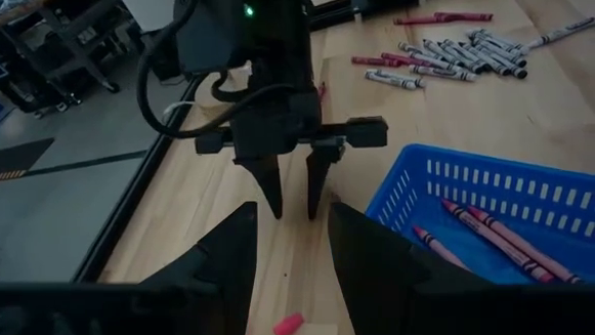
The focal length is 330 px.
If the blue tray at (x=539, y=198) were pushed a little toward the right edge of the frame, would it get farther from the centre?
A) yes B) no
A

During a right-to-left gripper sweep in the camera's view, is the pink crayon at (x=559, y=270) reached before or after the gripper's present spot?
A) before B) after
A

